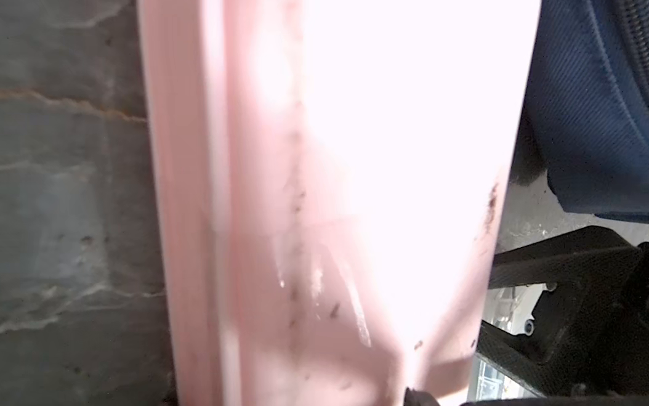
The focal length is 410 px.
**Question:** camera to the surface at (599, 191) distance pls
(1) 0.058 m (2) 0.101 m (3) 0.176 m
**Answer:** (3)

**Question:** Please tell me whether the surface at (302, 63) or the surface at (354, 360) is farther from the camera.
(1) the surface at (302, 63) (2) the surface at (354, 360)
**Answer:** (2)

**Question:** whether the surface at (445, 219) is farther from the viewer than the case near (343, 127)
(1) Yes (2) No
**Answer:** (1)

